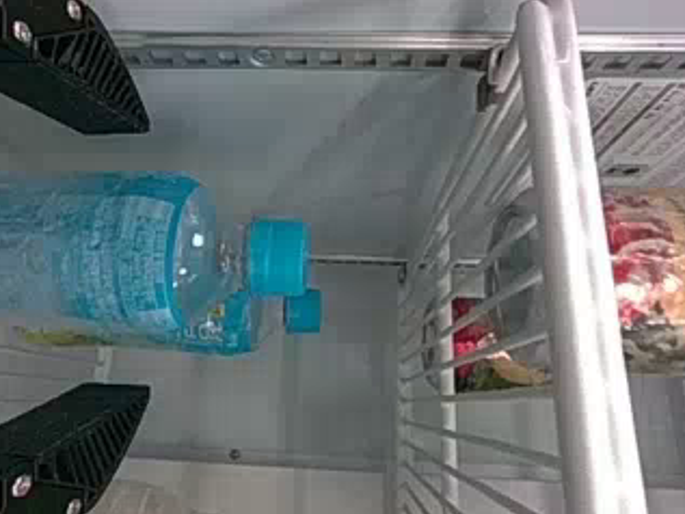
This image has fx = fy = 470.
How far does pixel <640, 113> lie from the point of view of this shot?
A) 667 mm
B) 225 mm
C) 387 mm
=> B)
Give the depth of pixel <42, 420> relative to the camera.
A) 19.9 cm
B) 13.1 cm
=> B)
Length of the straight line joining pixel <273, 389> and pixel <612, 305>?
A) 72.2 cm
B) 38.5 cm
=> B)
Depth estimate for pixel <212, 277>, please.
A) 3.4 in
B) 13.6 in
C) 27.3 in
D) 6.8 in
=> D)
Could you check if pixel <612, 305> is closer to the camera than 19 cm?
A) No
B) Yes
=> B)
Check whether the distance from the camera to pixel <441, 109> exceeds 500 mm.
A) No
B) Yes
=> A)
